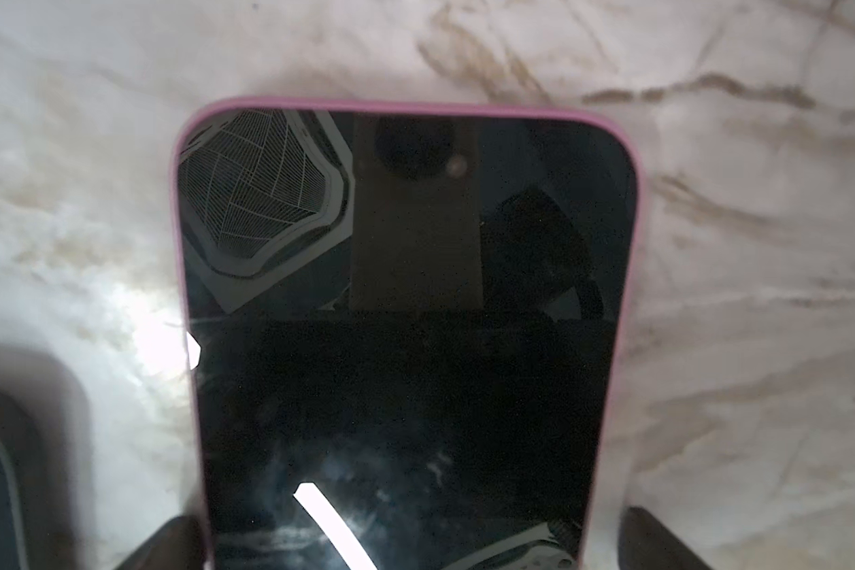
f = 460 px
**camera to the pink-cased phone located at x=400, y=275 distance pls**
It's roughly 76 mm from the lens.

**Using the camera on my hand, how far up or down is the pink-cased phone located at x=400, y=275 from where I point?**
Jog 54 mm up.

